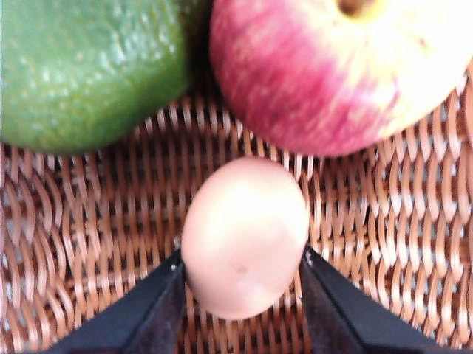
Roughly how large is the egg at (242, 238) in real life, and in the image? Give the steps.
Physical size ≈ 5.1 cm
Endpoints: (217, 315), (269, 161)
Apparent size = √((269 − 217)² + (315 − 161)²) = 163 px
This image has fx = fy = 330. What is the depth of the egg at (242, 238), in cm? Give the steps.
Depth = focal length × physical size ÷ apparent size = 330 × 5.1 ÷ 163 = 10.3 cm
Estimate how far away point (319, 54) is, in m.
0.072
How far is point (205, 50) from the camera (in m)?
0.107
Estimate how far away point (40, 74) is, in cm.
8.3
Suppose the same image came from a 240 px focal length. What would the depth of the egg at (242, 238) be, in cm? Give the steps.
Depth = focal length × physical size ÷ apparent size = 240 × 5.1 ÷ 163 = 7.5 cm
